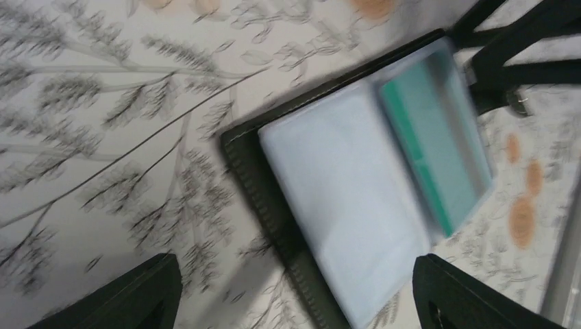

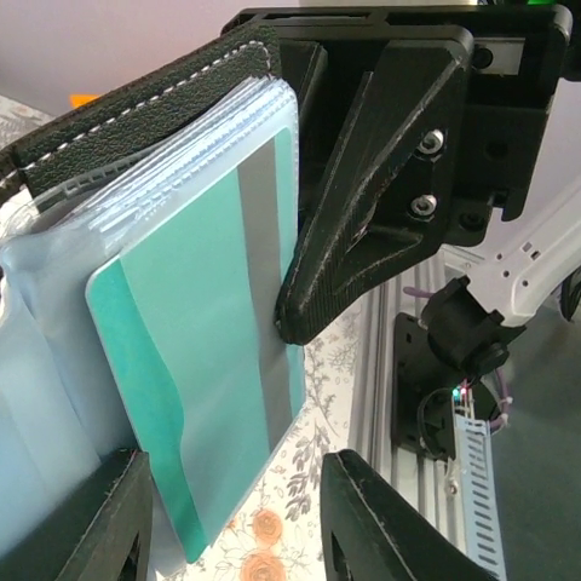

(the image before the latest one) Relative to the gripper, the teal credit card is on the right.
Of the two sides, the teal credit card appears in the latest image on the left.
